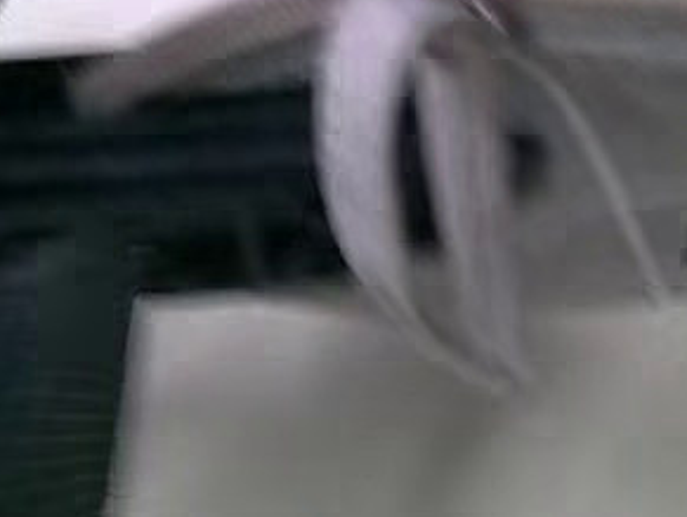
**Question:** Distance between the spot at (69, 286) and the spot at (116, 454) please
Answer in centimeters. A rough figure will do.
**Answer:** It's about 2 cm.

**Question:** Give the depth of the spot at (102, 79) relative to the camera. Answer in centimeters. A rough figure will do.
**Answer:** Estimated at 11 cm.

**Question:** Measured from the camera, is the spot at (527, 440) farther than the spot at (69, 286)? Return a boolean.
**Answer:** True

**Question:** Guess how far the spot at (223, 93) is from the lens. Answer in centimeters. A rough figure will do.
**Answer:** It's about 12 cm away.

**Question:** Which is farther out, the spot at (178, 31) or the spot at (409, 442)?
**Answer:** The spot at (409, 442).

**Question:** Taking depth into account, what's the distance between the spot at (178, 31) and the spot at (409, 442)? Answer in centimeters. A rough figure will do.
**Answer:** About 9 cm.

